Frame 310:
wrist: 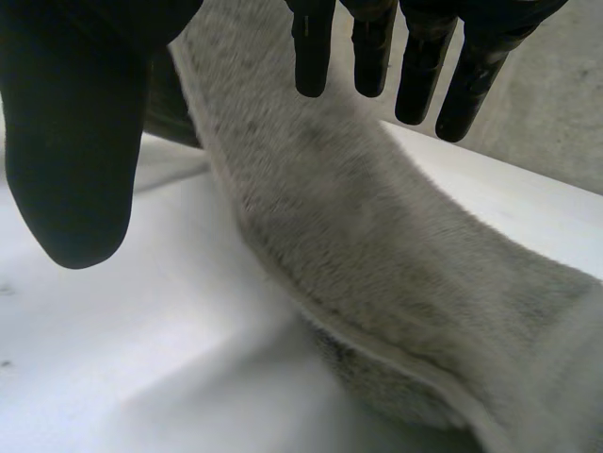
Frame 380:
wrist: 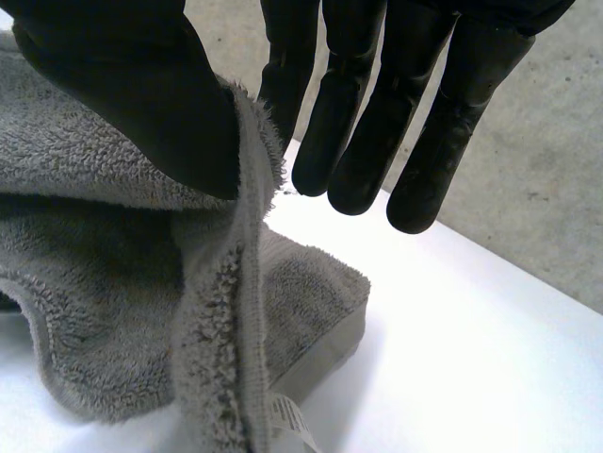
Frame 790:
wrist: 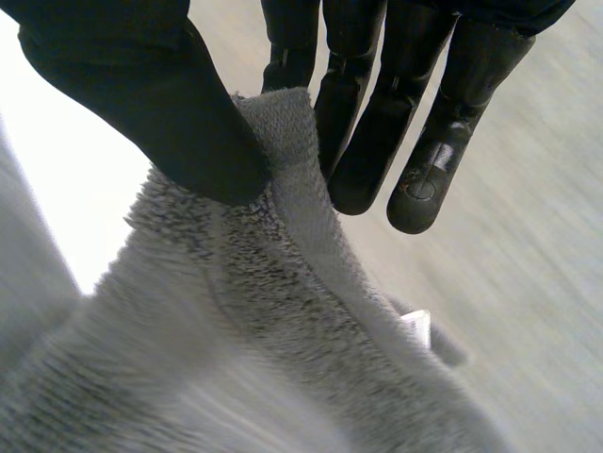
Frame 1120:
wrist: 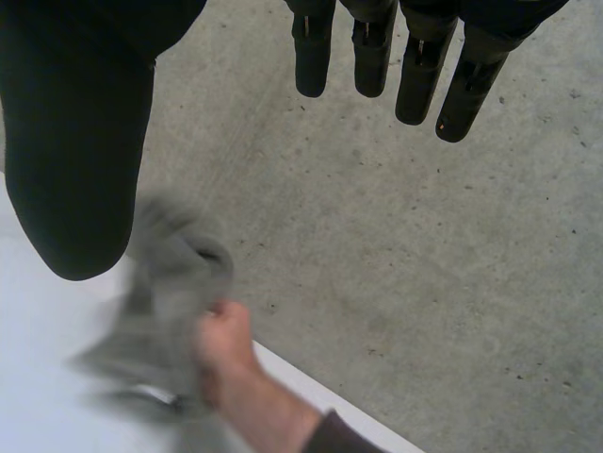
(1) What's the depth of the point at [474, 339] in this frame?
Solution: Around 25.5 inches
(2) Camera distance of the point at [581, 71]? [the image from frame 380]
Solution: Around 19.6 inches
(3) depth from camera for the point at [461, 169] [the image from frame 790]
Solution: Around 21.5 inches
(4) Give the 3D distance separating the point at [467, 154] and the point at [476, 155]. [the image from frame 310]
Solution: Around 0.6 inches
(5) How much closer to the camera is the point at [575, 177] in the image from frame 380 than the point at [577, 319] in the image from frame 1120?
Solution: 3.4 inches
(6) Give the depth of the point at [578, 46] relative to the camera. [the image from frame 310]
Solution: Around 20.5 inches
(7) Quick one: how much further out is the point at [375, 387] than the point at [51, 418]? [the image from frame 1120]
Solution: Around 11.1 inches
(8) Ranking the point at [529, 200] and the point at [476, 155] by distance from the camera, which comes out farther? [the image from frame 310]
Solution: The point at [476, 155]
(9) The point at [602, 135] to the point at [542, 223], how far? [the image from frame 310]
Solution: Around 8.4 inches
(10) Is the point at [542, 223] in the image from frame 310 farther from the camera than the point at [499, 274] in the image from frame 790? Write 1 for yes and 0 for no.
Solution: 0
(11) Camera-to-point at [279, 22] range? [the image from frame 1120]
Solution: Around 26.5 inches
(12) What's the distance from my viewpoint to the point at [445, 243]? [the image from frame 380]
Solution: Around 22.0 inches
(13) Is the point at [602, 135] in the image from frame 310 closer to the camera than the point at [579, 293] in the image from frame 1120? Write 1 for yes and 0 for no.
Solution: 1
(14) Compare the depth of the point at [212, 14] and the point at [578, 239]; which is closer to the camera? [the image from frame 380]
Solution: The point at [578, 239]
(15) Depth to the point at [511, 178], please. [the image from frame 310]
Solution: Around 21.9 inches
